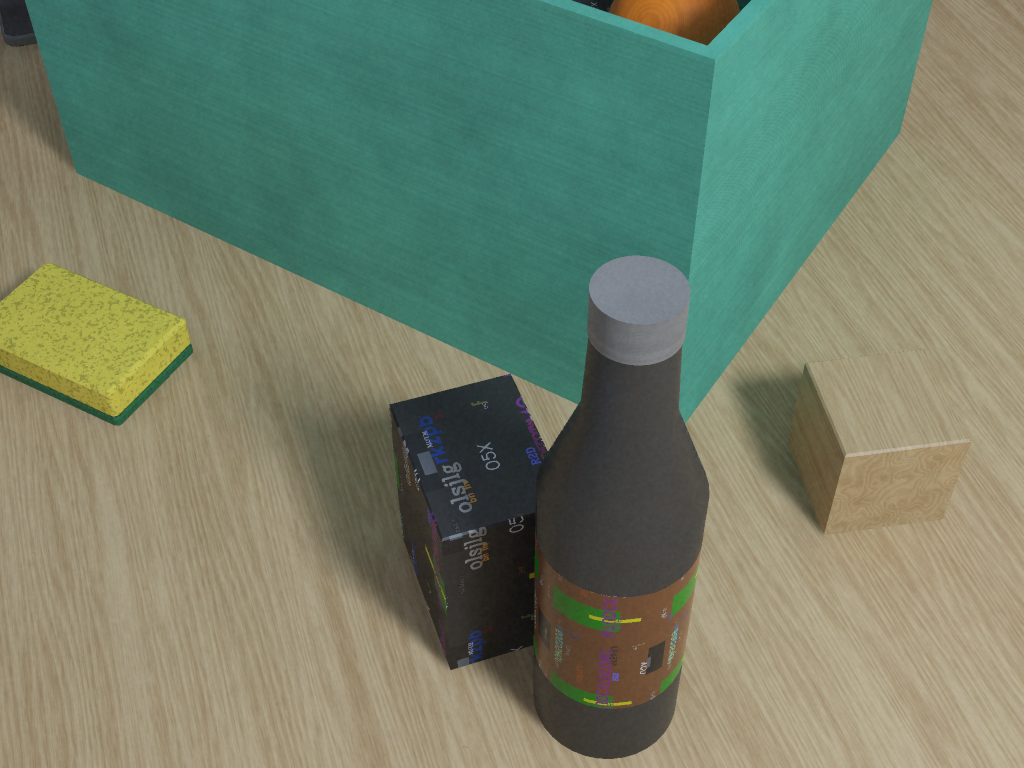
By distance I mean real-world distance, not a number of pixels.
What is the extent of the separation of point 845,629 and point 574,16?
285 millimetres

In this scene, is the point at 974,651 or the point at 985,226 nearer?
the point at 974,651

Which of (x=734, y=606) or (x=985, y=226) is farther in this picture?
(x=985, y=226)

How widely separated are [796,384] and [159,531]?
1.055 ft

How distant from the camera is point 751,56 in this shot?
1.768ft

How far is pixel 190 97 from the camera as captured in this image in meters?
0.702

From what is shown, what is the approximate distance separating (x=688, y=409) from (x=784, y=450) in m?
0.050

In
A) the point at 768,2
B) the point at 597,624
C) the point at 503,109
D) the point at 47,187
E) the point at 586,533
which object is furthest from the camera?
the point at 47,187

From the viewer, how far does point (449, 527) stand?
0.516m

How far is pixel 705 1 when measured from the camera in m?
0.618

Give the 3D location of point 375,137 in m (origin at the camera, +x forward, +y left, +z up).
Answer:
(0.641, 0.064, 0.116)

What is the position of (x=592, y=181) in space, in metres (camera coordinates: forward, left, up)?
(0.580, -0.034, 0.086)

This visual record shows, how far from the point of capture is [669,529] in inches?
17.72

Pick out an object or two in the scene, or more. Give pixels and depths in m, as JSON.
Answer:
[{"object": "bottle", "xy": [619, 524], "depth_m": 0.445}]

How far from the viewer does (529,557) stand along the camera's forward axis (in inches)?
21.25

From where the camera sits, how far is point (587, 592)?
47.0 cm

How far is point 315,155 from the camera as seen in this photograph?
675 mm

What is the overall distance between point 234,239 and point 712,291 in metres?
0.287
